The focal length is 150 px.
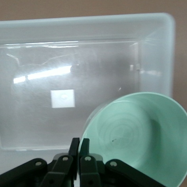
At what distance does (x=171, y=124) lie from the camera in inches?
7.06

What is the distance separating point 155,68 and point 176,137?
11.8 cm

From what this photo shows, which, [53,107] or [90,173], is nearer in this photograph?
[90,173]

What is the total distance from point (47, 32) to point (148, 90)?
200mm

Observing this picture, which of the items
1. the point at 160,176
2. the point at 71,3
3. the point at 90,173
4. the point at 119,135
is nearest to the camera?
the point at 90,173

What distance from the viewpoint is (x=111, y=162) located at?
11.0 centimetres

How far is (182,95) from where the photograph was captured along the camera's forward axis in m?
0.310

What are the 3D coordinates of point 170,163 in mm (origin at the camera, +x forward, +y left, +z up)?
(174, -88, -80)

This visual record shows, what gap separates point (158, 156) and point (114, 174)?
115 mm

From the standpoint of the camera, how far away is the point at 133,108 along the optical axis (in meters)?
0.203

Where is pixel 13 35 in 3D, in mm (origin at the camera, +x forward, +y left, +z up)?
(238, 125, 91)

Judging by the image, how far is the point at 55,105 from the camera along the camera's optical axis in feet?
1.004

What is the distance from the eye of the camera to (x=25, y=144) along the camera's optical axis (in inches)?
12.48

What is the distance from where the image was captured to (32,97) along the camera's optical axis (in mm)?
302

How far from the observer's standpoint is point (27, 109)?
30.5 centimetres

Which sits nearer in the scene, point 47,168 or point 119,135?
point 47,168

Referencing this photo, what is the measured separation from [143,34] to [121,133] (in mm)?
171

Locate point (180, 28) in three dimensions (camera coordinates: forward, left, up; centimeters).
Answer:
(29.0, -16.3, 12.2)

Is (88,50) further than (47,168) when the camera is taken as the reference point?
Yes

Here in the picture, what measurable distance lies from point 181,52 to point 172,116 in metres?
0.182

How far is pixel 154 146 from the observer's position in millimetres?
203

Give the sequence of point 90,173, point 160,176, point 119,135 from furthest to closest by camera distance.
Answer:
1. point 119,135
2. point 160,176
3. point 90,173

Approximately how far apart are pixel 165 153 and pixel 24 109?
0.845 ft
